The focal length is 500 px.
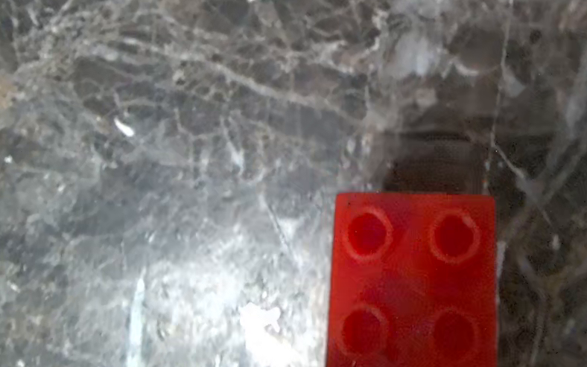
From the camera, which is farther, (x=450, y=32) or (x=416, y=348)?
(x=450, y=32)

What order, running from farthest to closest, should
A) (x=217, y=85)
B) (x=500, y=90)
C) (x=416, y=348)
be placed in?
(x=217, y=85)
(x=500, y=90)
(x=416, y=348)

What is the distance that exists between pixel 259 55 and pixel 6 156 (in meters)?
0.076

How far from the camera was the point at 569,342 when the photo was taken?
0.382ft

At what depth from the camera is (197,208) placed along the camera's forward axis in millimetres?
142

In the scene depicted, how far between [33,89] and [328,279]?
0.302 ft

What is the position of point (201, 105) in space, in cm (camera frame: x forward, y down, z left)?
(13.6, -1.9, 2.2)

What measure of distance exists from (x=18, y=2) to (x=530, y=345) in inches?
6.17

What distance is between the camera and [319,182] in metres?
0.130

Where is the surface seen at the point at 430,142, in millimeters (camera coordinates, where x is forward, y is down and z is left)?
(119, -9, -34)

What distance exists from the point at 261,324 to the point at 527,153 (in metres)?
0.080

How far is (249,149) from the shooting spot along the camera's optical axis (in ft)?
0.440

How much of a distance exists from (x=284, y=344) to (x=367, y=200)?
0.061 metres

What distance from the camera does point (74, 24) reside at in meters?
0.144

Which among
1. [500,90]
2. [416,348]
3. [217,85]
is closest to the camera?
[416,348]

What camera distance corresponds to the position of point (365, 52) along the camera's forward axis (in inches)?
4.73

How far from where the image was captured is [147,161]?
0.472ft

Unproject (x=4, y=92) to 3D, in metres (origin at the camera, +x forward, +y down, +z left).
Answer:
(0.154, -0.024, 0.075)

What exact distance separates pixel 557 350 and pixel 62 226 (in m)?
0.133

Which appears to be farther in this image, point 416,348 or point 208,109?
point 208,109

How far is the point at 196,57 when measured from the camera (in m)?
0.135

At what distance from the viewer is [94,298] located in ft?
0.511

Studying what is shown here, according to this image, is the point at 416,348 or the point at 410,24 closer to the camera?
the point at 416,348
